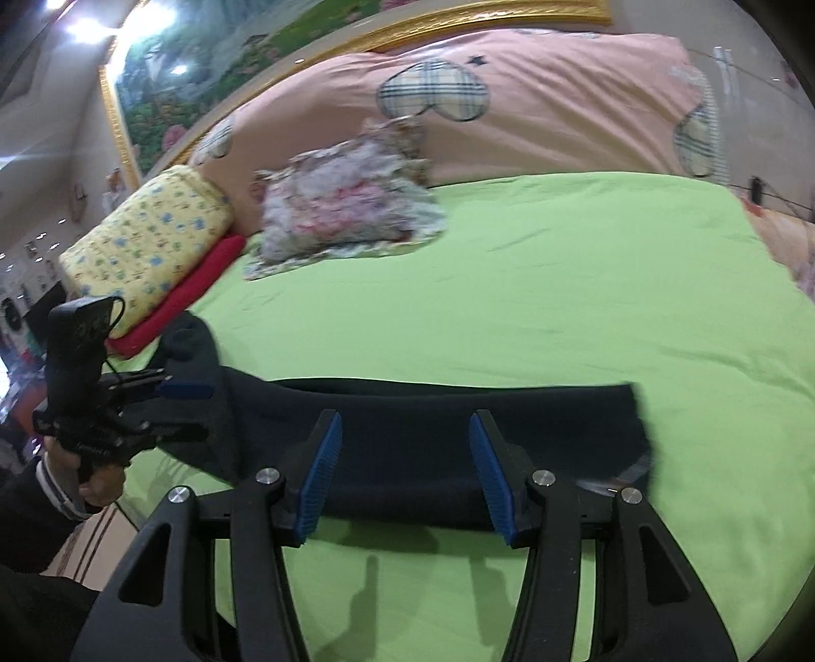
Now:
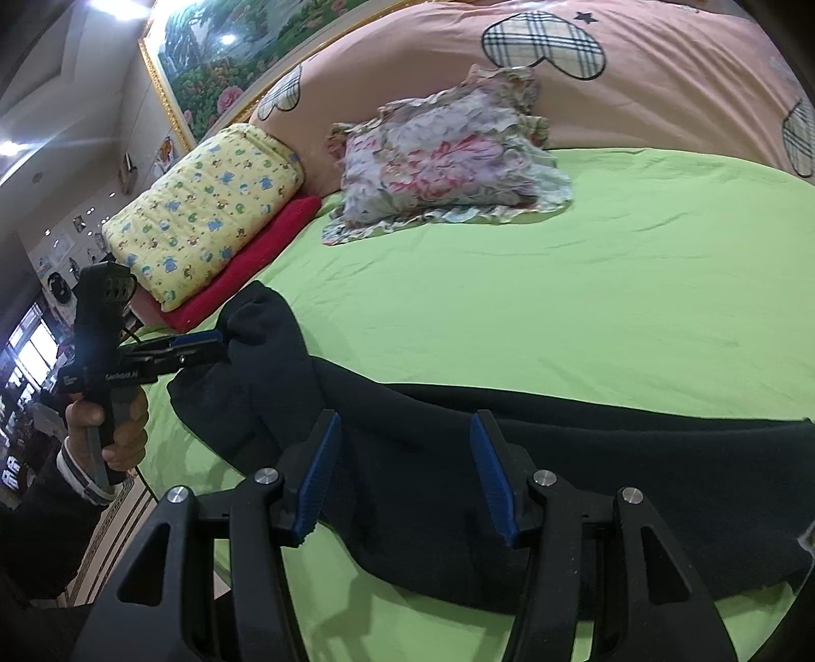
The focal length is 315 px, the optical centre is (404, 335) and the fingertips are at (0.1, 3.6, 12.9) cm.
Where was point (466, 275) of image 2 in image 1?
[343, 301]
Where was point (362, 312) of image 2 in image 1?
[266, 335]
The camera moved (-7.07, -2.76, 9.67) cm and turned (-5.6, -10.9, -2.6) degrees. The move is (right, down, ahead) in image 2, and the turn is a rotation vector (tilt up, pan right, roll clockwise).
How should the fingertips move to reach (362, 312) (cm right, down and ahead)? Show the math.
Match in image 1: (266, 335)
Lens distortion: too large to triangulate
Depth by eye ≈ 38.4 cm
Right of the camera = (x - centre x) × depth / focal length = (362 - 404) × 38.4 / 315 = -5.1 cm
Down from the camera = (y - centre y) × depth / focal length = (312 - 335) × 38.4 / 315 = -2.8 cm
From the fingertips = (right, down, depth) - fingertips = (-5.1, -2.8, 38.4) - (0.1, 3.6, 12.9) = (-5.2, -6.4, 25.5) cm
If I closed now, would that point be between the fingertips? no
